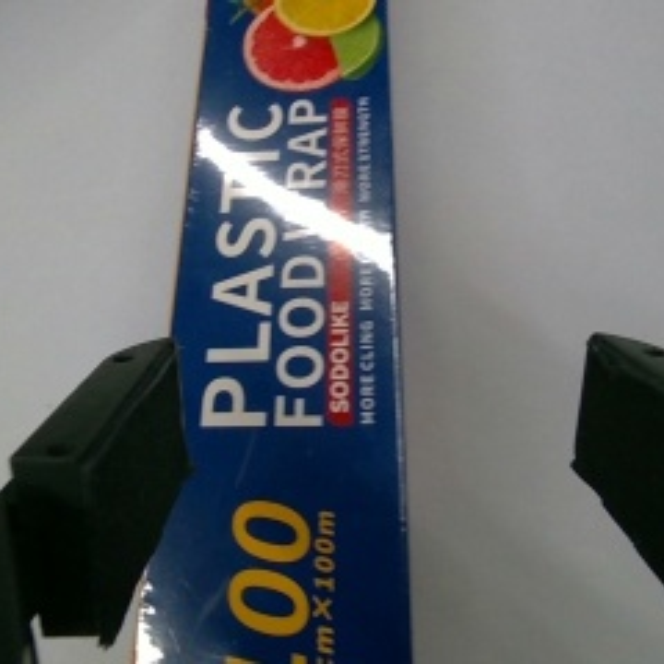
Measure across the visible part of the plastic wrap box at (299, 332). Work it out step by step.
Physical size ≈ 4.9 cm
Edge pixels: (175, 332), (397, 332)
Size in the image = 397 − 175 = 222 px
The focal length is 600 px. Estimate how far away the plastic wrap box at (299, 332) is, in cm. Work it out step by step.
Distance from the camera = focal length × physical size / size in the image = 600 × 4.9 / 222 = 13.2 cm
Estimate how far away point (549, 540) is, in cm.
16.4
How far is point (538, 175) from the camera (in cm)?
20.6
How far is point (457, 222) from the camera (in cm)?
20.1
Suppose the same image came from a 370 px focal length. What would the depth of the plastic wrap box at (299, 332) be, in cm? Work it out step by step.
Distance from the camera = focal length × physical size / size in the image = 370 × 4.9 / 222 = 8.2 cm
